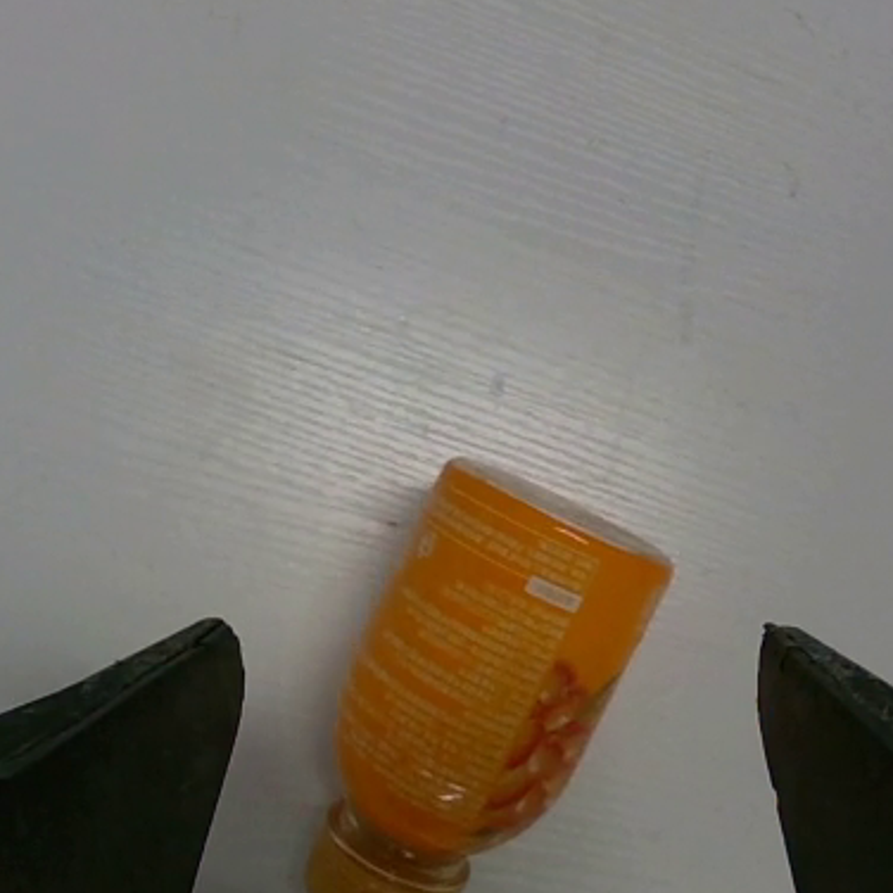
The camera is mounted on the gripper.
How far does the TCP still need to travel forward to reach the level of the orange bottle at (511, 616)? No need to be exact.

0.04 m

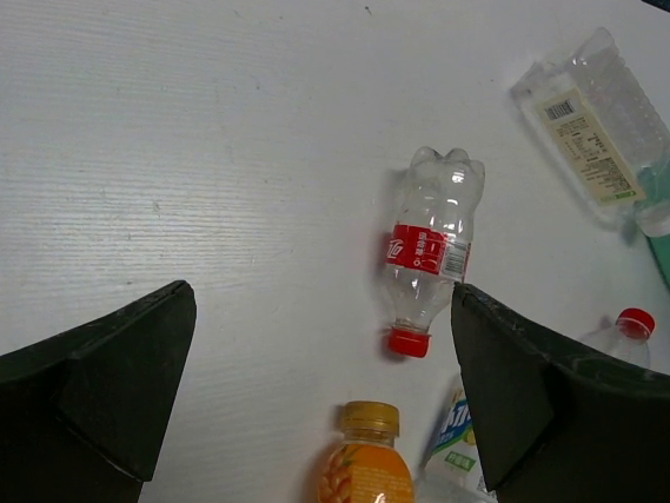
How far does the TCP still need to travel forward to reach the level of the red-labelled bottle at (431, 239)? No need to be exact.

0.13 m

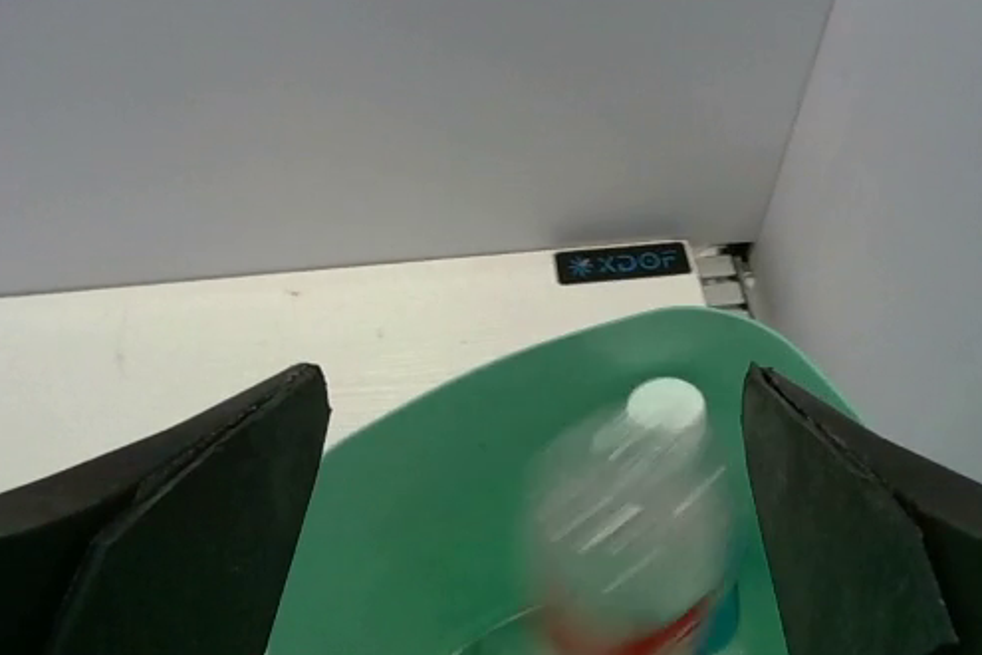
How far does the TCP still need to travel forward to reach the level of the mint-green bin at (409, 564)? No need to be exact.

0.03 m

